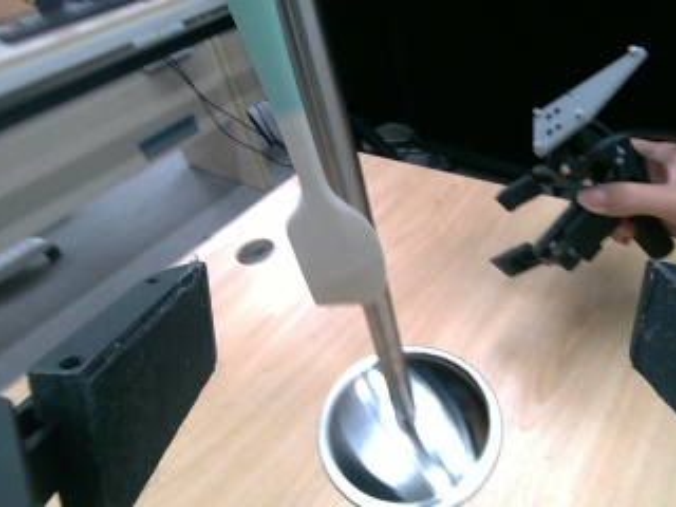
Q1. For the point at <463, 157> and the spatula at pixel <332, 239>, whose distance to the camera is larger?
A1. The point at <463, 157>.

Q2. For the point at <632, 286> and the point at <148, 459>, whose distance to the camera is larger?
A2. The point at <632, 286>.

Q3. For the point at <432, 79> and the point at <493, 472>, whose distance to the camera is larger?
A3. The point at <432, 79>.

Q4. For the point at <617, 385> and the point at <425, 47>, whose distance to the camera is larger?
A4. The point at <425, 47>.

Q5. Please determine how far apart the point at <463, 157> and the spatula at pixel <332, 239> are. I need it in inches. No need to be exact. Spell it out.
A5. Sixty-two inches.

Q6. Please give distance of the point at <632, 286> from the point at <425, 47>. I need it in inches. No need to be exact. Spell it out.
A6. Fifty inches.

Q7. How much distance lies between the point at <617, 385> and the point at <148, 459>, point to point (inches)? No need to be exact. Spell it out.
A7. Fifteen inches.

